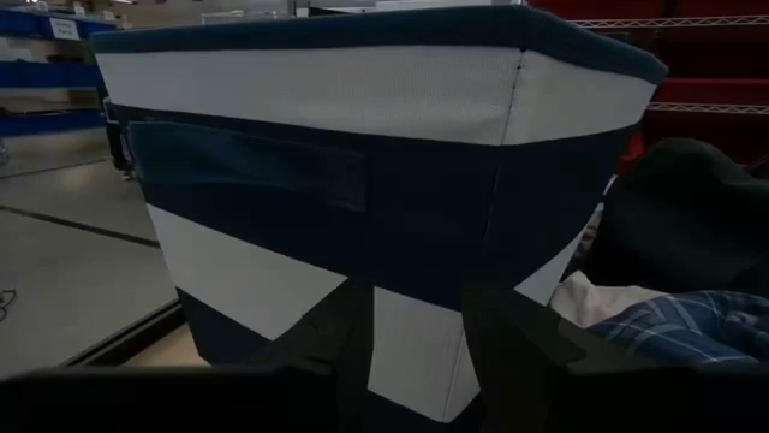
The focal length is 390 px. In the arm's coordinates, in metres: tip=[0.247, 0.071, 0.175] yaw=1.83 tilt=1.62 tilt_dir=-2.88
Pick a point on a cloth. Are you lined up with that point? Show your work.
Cloth: at (695, 328)
Where the gripper would land if it went straight down: (423, 288)
Offset right in the image ≈ 0.136 m
Offset up in the image ≈ 0.059 m (as if seen from straight overhead; perspective puts the point's pixel below the landing spot)
Image right, in the arm's axes = (cos(yaw), sin(yaw)) = (cos(1.83), sin(1.83)) = (-0.256, 0.967)
Image up, in the arm's axes = (-sin(yaw), cos(yaw)) = (-0.967, -0.256)
Move = offset right × image right + offset up × image up = 0.136 × (-0.256, 0.967) + 0.059 × (-0.967, -0.256) = (-0.092, 0.116) m
New position = tip + move = (0.247, 0.071) + (-0.092, 0.116) = (0.155, 0.187) m
Length of the move = √((-0.092)² + 0.116²) = 0.148 m
Lined up (within 0.02 m)? 0.148 ≥ 0.02, so no
